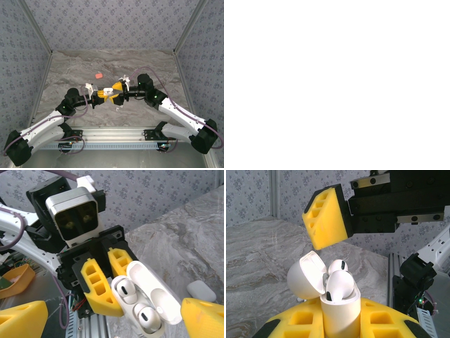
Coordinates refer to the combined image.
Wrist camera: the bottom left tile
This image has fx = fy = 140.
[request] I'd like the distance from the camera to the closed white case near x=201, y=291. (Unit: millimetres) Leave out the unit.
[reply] 323
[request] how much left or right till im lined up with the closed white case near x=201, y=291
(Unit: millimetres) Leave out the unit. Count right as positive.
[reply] 212
